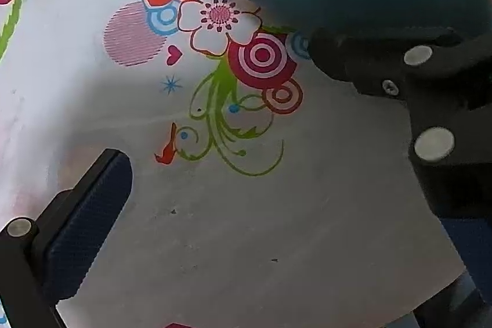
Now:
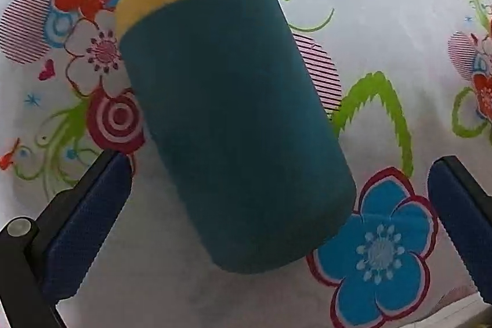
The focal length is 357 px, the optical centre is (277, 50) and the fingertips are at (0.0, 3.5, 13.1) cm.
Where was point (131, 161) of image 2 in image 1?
[294, 83]
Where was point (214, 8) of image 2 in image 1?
out of view
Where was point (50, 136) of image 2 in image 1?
[205, 105]
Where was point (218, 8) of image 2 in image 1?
out of view
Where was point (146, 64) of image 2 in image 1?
out of view
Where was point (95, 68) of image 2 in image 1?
[218, 30]
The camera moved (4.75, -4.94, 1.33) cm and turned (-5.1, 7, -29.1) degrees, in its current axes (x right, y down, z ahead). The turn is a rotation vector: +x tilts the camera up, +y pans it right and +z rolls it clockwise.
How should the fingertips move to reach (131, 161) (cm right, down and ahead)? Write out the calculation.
In image 1: (294, 83)
Lens distortion: too large to triangulate
Estimated depth ≈ 14.1 cm
Right of the camera ≈ -6.3 cm
Down from the camera ≈ 4.8 cm
From the fingertips = (right, down, depth) - fingertips = (-6.3, 4.8, 14.1) - (0.0, 3.5, 13.1) = (-6.3, 1.3, 1.0) cm
Is that point where the fingertips would close? no
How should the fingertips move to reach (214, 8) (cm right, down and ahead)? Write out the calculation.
In image 1: out of view, so can't triangulate
Estimated depth ≈ 11.2 cm
Right of the camera = (x - centre x) * depth / focal length = (214 - 277) * 11.2 / 357 = -2.0 cm
Down from the camera = (y - centre y) * depth / focal length = (8 - 50) * 11.2 / 357 = -1.3 cm
From the fingertips = (right, down, depth) - fingertips = (-2.0, -1.3, 11.2) - (0.0, 3.5, 13.1) = (-2.0, -4.8, -1.9) cm
Is that point where the fingertips would close? no
